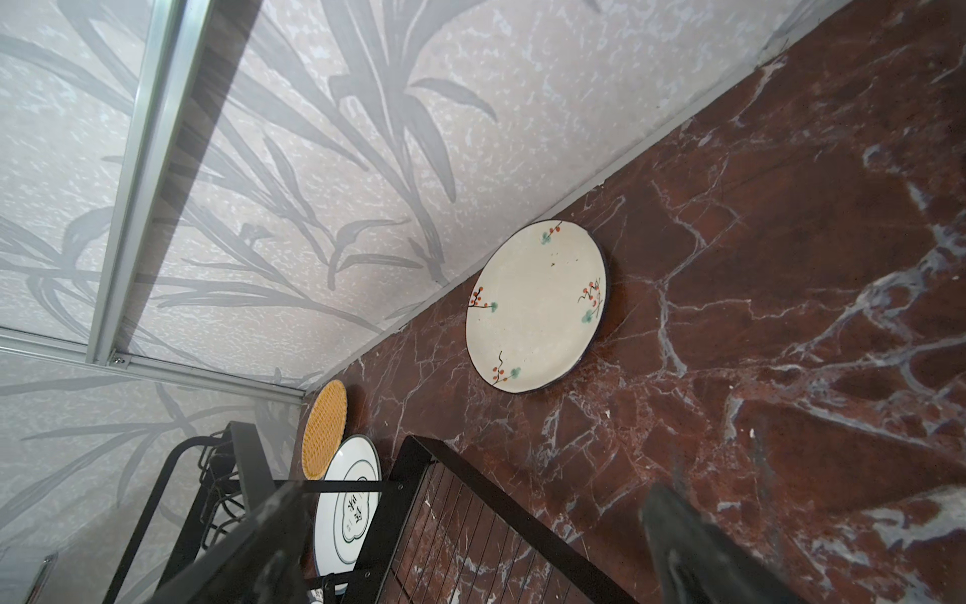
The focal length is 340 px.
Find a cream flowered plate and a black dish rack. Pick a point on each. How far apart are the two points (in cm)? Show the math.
Cream flowered plate: at (538, 296), depth ~ 40.5 cm
Black dish rack: at (454, 546), depth ~ 38.4 cm
Offset across the image ~ 28.2 cm
Depth offset = 40.5 - 38.4 = 2.1 cm
Total distance = sqrt(offset across the image**2 + depth offset**2) = sqrt(28.2**2 + 2.1**2) = 28.3 cm
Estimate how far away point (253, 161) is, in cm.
40.1
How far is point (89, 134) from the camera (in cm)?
36.2
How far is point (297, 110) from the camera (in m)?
0.360
